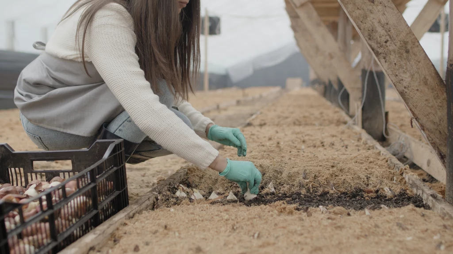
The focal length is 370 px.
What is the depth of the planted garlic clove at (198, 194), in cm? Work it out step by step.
Edges: (191, 197), (204, 197)
True span ≈ 5.8 cm
Span in the image = 204 − 191 = 13 px
Depth = focal length × true span / span in the image = 370 × 5.8 / 13 = 165.1 cm
